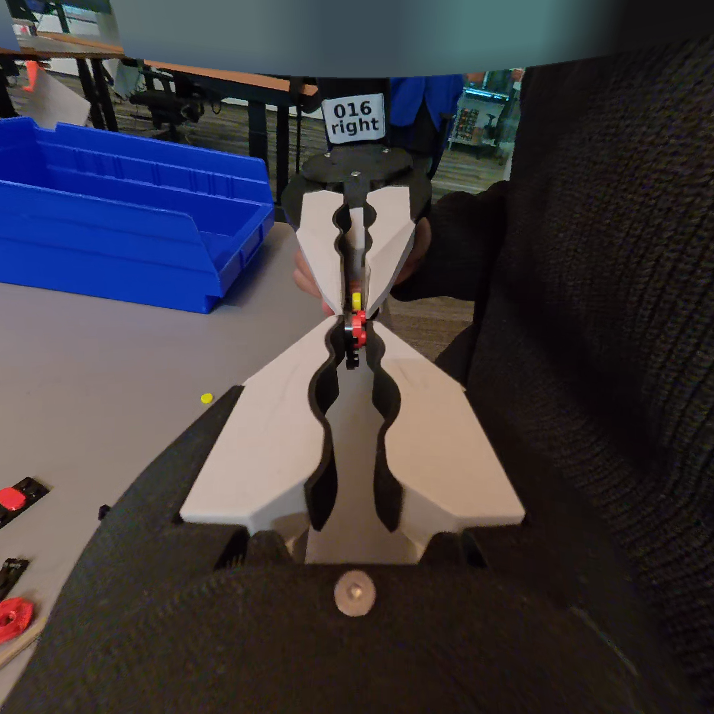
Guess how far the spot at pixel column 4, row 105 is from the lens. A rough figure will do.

88 in

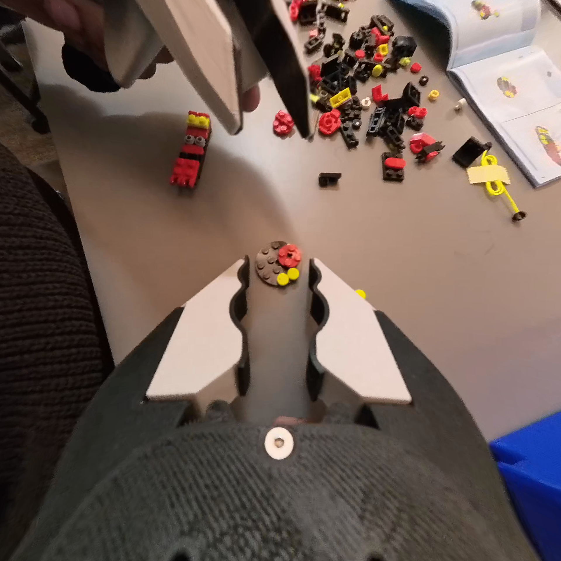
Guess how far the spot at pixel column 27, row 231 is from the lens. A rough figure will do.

5 in

